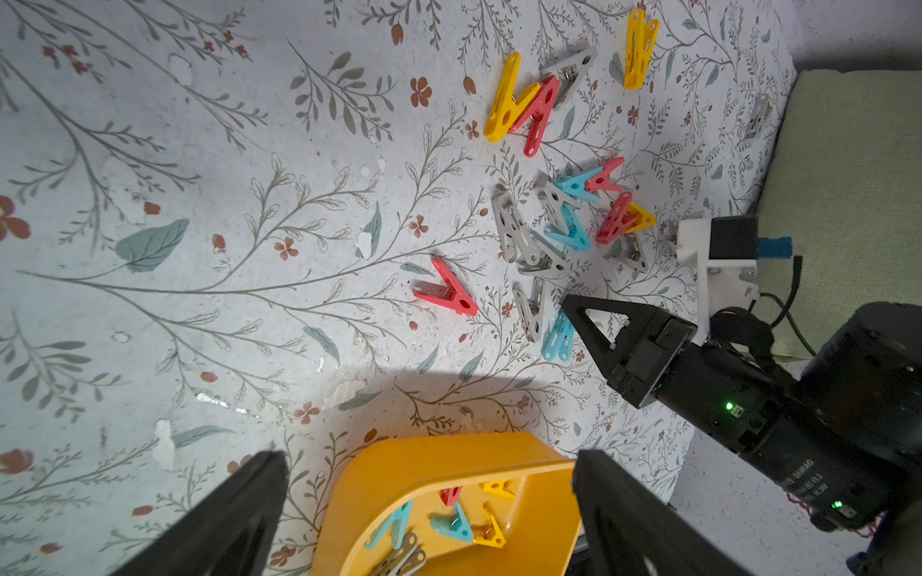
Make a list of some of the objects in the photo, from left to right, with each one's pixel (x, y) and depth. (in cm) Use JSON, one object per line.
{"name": "blue clothespin", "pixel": [397, 522], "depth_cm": 25.7}
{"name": "red clothespin", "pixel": [454, 297], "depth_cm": 24.1}
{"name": "blue clothespin", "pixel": [459, 528], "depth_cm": 29.3}
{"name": "yellow clothespin", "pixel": [490, 534], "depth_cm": 32.8}
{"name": "yellow clothespin", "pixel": [500, 487], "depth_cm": 31.3}
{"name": "yellow clothespin", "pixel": [506, 109], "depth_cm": 22.7}
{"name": "gray clothespin", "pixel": [531, 311], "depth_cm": 28.9}
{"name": "red clothespin", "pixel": [539, 109], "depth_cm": 24.3}
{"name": "gray clothespin", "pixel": [570, 71], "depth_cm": 25.5}
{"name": "blue clothespin", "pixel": [574, 186], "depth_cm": 28.4}
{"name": "blue clothespin", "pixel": [576, 238], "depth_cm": 29.7}
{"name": "red clothespin", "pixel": [600, 181], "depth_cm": 29.8}
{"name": "red clothespin", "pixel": [619, 220], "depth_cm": 32.3}
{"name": "yellow clothespin", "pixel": [641, 37], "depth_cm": 28.2}
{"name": "yellow clothespin", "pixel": [645, 220], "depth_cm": 34.9}

